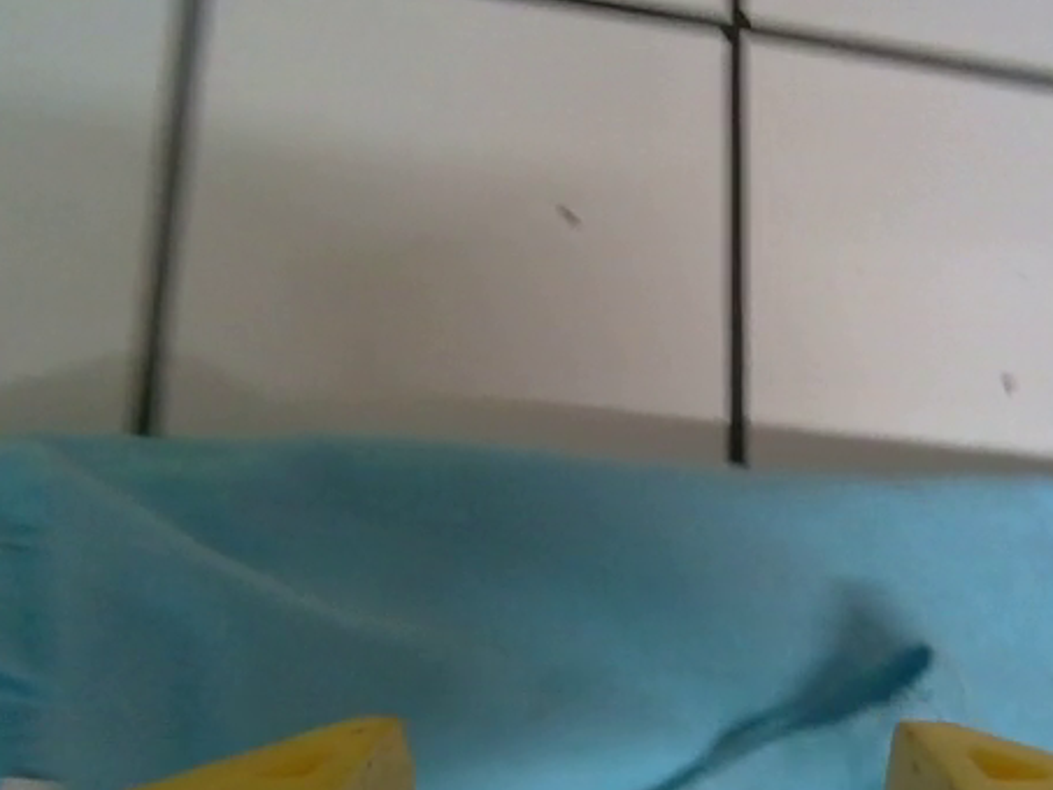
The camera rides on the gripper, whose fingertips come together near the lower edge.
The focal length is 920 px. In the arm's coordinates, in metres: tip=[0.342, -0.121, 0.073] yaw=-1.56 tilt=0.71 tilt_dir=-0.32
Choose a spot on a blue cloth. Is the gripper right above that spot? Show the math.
Blue cloth: at (124, 612)
Where the gripper would land: (546, 709)
Gap right in the picture ≈ -0.065 m
Gap up in the picture ≈ 0.016 m
Picture right, in the arm's axes = (cos(yaw), sin(yaw)) = (cos(-1.56), sin(-1.56)) = (0.011, -1.000)
Picture up, in the arm's axes = (-sin(yaw), cos(yaw)) = (1.000, 0.011)
Move = gap right * picture right + gap up * picture up = -0.065 * (0.011, -1.000) + 0.016 * (1.000, 0.011) = (0.015, 0.065) m
New position = tip + move = (0.342, -0.121) + (0.015, 0.065) = (0.357, -0.056) m
Length of the move = sqrt(0.015^2 + 0.065^2) = 0.067 m
Lined up (within 0.02 m)? 0.067 >= 0.02, so no
